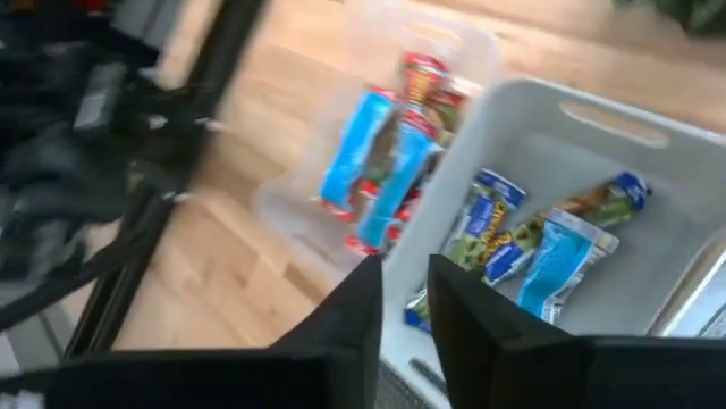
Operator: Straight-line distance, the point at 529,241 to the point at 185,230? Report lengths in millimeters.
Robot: Roughly 448 millimeters
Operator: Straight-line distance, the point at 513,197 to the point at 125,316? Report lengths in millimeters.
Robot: Roughly 587 millimeters
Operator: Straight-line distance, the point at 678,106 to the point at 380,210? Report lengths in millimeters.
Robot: Roughly 221 millimeters
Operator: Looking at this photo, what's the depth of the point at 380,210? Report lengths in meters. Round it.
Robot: Roughly 0.31 meters
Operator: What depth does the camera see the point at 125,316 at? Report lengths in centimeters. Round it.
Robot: Roughly 56 centimeters
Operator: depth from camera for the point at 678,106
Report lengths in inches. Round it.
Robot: Roughly 10 inches
